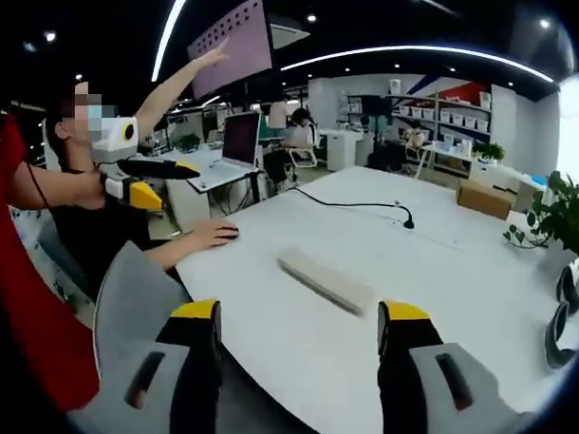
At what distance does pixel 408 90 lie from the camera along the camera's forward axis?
4398 mm

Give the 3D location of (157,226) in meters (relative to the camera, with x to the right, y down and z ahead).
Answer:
(-1.834, 0.136, 2.346)

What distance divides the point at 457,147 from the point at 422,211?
3.175 meters

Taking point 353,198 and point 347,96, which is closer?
point 353,198

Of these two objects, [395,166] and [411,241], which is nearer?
[411,241]

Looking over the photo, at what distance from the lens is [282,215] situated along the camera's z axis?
705 millimetres

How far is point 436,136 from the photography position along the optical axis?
401.4 cm

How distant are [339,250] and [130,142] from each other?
511mm

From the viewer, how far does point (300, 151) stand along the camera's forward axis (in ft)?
8.589

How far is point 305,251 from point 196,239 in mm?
309

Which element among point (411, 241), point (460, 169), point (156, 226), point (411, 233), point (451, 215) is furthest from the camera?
point (460, 169)

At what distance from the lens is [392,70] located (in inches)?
174.71

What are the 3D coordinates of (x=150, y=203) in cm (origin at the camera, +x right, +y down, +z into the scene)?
(-16.1, -1.5, 19.2)

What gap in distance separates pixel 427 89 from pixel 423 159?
3511mm

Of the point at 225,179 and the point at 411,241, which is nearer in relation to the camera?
the point at 411,241

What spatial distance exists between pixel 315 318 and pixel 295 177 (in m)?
2.806

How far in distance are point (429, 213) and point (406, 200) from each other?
0.128 metres

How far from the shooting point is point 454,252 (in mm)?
428

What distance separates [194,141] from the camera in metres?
2.998

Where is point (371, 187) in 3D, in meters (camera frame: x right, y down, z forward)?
(0.391, -0.140, 0.896)

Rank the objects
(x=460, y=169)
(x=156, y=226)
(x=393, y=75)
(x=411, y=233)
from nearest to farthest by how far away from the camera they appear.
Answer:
(x=411, y=233) → (x=156, y=226) → (x=460, y=169) → (x=393, y=75)

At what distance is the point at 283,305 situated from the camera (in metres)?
0.366

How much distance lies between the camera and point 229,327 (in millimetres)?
321
